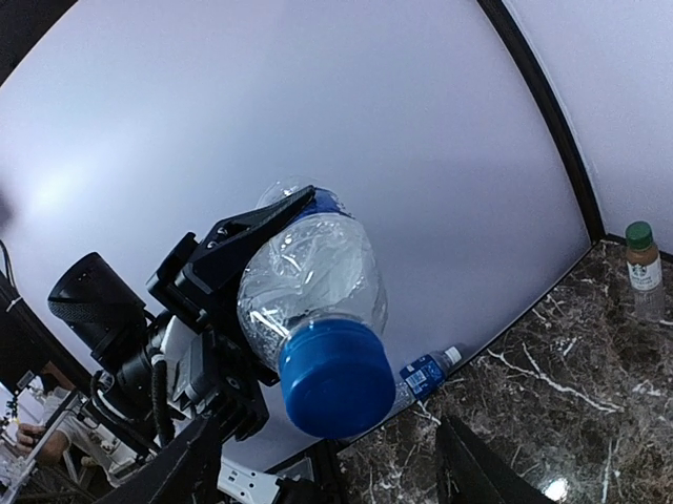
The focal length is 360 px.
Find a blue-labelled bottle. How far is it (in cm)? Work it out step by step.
Location: (311, 293)
Endpoints: (255, 352), (384, 288)
Span in pixels = sqrt((384 - 255)**2 + (352 - 288)**2) = 144 px
True span ~ 5.4 cm
Depth = focal length * true span / span in pixels = 360 * 5.4 / 144 = 13.5 cm
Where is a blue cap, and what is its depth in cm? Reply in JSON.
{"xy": [338, 382], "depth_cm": 8.4}
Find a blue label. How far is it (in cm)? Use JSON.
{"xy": [424, 375], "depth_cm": 60.9}
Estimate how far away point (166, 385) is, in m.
0.15
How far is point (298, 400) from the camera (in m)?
0.09
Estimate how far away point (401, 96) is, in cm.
52.2
